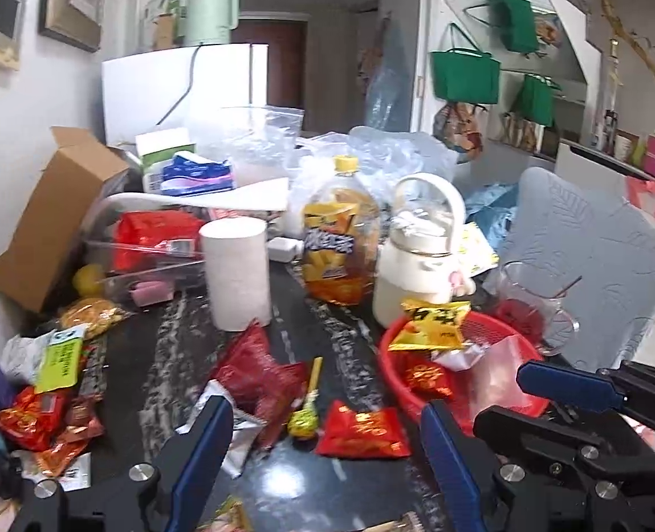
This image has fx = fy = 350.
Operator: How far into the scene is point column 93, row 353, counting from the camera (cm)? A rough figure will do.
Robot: Maybe 37 centimeters.
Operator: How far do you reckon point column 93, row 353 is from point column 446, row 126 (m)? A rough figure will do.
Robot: Around 2.13 meters, point to point.
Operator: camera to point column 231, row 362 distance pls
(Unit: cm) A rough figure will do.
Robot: Point column 231, row 362 sits about 32 centimeters away.
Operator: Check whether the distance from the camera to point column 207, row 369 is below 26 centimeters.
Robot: No
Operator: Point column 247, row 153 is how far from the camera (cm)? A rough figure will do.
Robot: I'd estimate 71 centimeters.
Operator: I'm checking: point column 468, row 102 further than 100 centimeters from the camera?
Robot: Yes
